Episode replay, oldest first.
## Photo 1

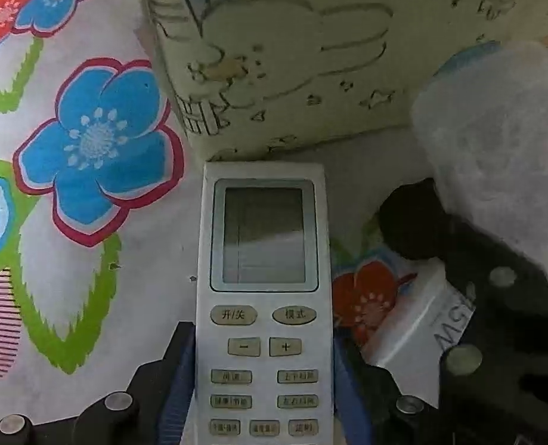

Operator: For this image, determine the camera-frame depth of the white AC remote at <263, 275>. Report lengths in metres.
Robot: 0.107 m
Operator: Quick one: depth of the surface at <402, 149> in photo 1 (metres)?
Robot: 0.155 m
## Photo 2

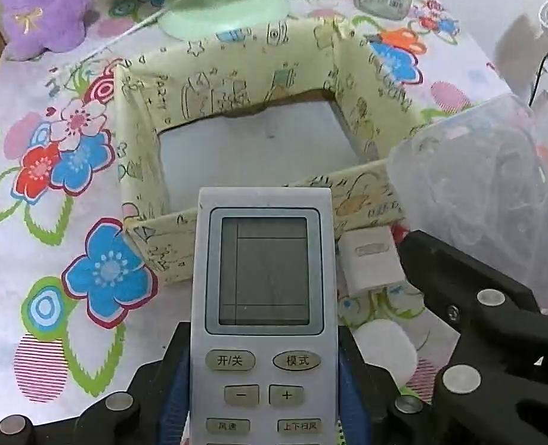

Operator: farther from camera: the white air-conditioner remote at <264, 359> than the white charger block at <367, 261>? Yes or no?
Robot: no
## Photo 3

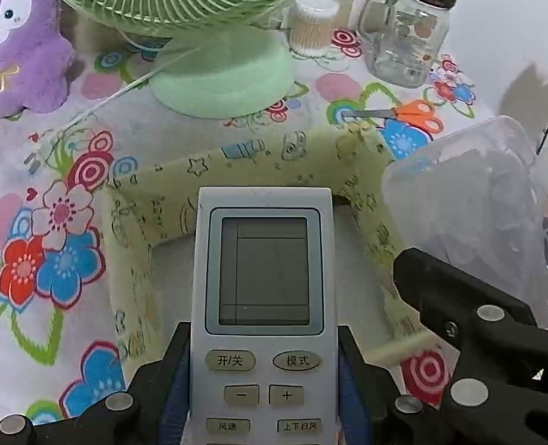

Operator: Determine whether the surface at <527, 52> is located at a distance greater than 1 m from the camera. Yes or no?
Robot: no
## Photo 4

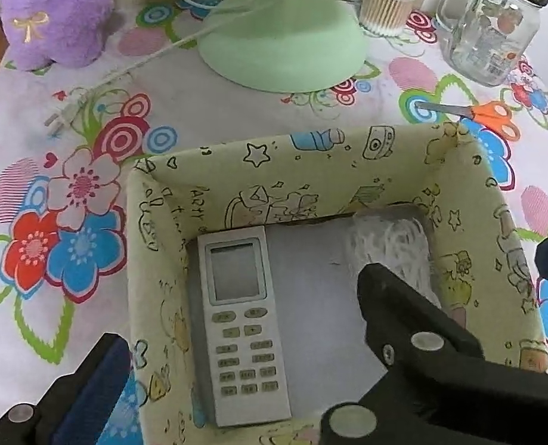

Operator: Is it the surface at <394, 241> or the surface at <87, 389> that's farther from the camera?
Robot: the surface at <394, 241>
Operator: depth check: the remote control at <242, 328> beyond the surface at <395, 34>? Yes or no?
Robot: no
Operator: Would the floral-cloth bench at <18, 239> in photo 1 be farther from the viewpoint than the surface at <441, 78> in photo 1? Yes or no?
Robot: yes
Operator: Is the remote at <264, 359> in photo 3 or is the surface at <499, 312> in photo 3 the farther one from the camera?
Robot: the remote at <264, 359> in photo 3
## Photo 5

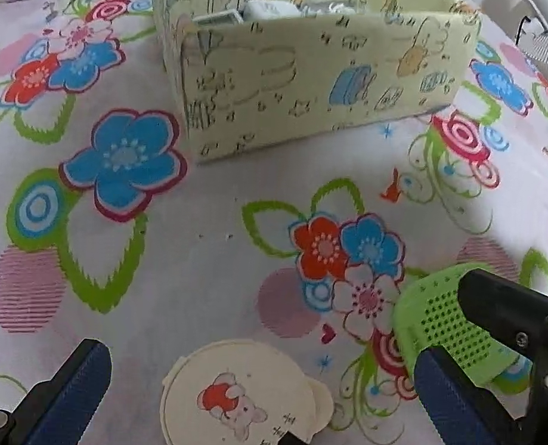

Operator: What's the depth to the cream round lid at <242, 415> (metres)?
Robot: 0.154 m
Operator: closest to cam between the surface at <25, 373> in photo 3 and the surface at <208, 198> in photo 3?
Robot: the surface at <208, 198> in photo 3
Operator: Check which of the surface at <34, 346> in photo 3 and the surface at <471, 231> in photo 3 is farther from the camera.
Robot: the surface at <34, 346> in photo 3
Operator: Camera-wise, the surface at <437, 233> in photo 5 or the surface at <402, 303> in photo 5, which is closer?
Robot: the surface at <402, 303> in photo 5
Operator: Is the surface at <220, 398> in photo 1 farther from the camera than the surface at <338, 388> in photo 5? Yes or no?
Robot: no
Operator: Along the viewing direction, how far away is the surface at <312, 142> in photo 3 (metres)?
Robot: 0.247 m
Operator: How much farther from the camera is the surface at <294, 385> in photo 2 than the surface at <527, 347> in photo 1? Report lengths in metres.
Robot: 0.036 m
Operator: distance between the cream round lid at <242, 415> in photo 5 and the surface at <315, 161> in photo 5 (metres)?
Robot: 0.161 m
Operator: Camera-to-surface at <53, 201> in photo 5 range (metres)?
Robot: 0.205 m
